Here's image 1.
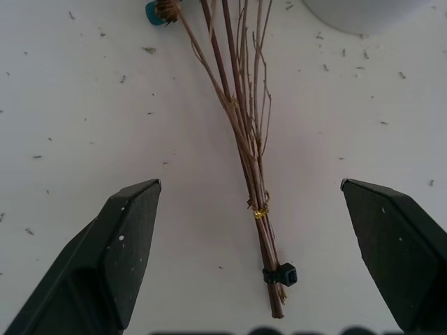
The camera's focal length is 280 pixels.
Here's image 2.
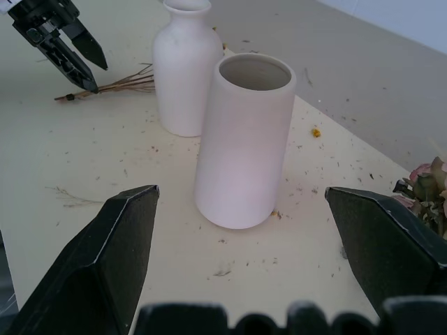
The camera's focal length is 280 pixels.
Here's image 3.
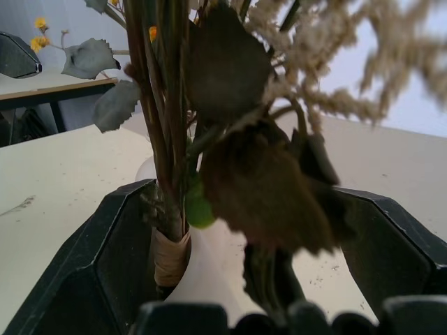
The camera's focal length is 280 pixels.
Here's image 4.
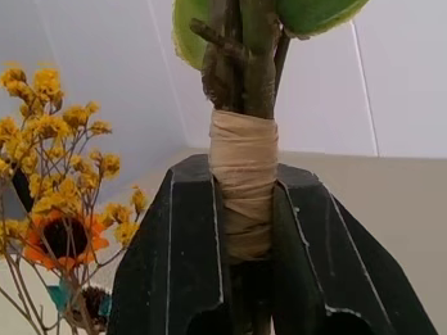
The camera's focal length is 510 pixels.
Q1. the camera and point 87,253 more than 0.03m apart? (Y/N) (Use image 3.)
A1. Y

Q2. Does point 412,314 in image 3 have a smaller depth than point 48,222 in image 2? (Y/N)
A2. Y

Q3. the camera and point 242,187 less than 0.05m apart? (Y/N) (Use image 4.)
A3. N

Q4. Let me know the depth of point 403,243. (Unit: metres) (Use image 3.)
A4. About 0.065m

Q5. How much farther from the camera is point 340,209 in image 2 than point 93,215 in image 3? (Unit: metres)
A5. 0.024m

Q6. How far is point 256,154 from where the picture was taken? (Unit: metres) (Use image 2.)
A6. About 0.205m

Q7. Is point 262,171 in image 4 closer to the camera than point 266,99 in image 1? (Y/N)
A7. Y

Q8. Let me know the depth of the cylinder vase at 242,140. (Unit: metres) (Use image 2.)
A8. About 0.199m

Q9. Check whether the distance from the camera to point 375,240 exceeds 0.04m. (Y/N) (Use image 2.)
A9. Y

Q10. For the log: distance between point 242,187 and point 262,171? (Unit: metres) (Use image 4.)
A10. About 0.004m

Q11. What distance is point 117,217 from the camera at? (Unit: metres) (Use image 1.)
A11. About 0.070m

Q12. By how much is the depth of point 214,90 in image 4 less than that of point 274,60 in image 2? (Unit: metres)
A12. 0.120m

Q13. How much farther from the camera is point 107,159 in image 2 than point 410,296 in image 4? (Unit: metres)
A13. 0.246m

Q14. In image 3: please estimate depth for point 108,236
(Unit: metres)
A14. About 0.064m

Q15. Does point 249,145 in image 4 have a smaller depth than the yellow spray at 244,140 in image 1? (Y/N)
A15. Y

